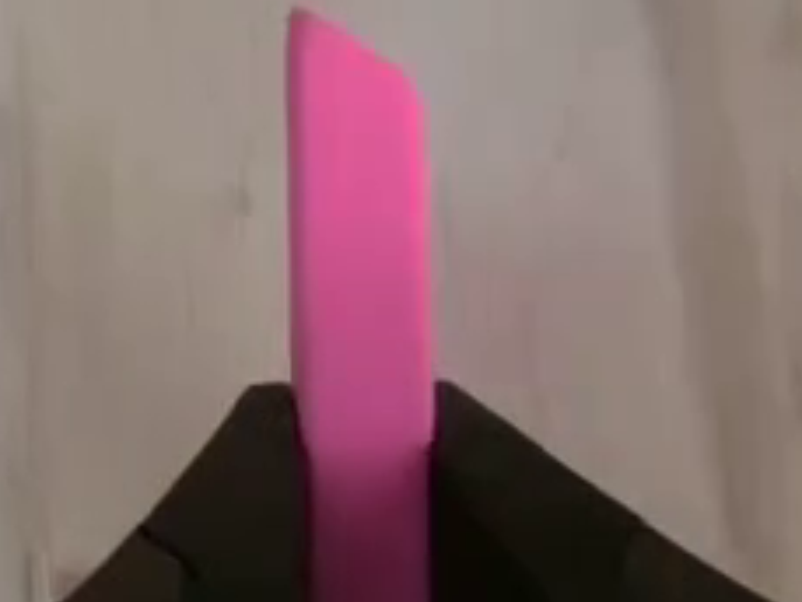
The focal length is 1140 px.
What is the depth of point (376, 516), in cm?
8.9
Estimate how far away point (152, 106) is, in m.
0.149
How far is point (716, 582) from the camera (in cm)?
6.6
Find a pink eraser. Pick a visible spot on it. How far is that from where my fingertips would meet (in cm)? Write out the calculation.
Where the fingertips would meet: pixel (366, 428), depth ≈ 10.9 cm
Pink eraser: pixel (362, 372), depth ≈ 9.1 cm
Forward = object depth − fingertip depth = 9.1 − 10.9 = -1.8 cm
Right of the fingertips ≈ -0.2 cm
Down from the fingertips ≈ -0.7 cm
Total distance = √(forward² + right² + down²) = √((-1.8)² + (-0.2)² + (-0.7)²) = 1.9 cm
